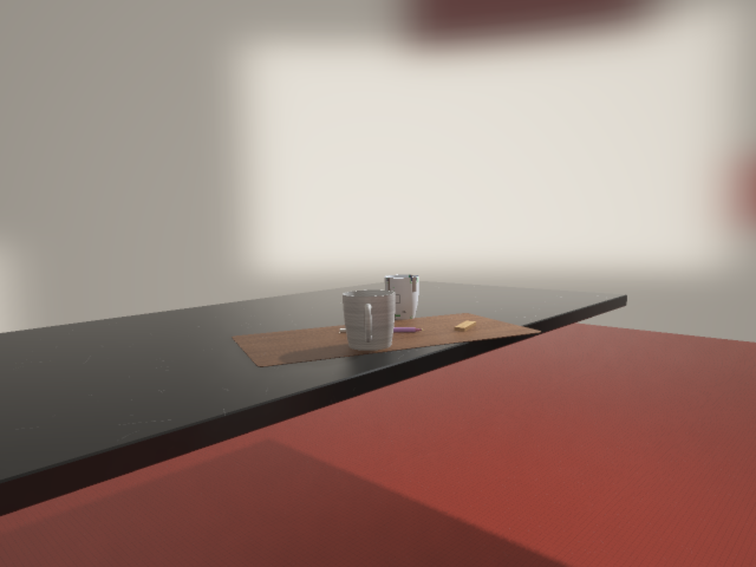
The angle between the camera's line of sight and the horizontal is 6 deg.
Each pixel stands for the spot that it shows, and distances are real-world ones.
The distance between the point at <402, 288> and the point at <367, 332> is 29.9 cm.
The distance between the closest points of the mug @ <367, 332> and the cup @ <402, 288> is 18.9 cm.
